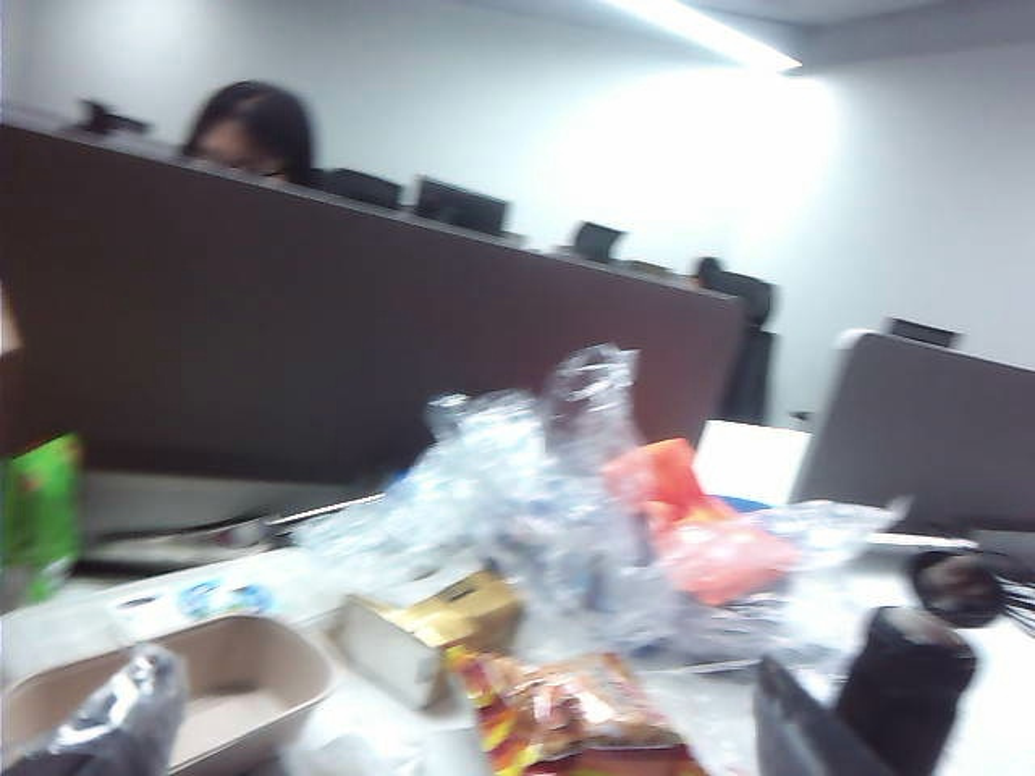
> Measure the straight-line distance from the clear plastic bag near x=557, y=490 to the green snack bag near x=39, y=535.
My estimate is 392 millimeters.
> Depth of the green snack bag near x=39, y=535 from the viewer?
Approximately 529 millimeters.
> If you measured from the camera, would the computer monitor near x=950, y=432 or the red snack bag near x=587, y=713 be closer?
Going with the red snack bag.
